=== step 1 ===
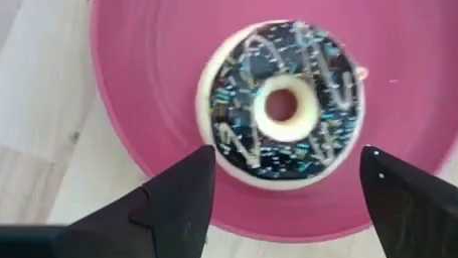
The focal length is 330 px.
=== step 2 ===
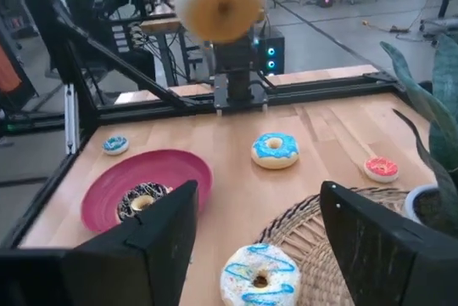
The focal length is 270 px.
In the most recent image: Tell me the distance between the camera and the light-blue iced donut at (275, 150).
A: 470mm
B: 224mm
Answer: A
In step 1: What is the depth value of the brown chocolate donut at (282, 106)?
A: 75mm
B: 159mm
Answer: B
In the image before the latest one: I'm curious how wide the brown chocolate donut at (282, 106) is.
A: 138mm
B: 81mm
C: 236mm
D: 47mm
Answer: B
